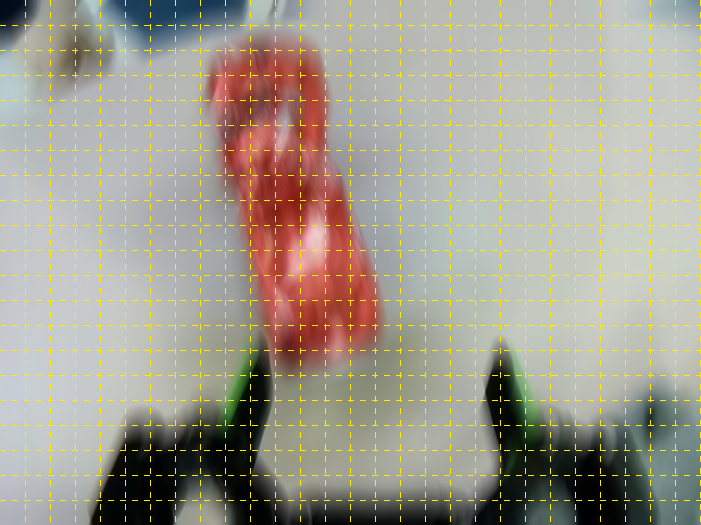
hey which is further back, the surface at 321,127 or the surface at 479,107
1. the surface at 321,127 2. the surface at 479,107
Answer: 2
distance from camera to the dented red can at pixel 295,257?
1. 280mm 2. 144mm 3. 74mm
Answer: 2
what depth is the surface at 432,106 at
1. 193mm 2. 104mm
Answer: 1
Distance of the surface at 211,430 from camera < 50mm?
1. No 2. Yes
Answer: 1
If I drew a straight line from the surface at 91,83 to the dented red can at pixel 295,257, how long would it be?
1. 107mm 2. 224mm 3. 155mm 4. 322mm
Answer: 3
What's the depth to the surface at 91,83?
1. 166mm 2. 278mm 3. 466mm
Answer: 1
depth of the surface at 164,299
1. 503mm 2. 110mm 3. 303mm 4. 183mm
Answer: 4
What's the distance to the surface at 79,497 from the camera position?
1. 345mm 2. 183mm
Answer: 2
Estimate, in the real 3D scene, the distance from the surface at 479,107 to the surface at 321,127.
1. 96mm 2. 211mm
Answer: 1
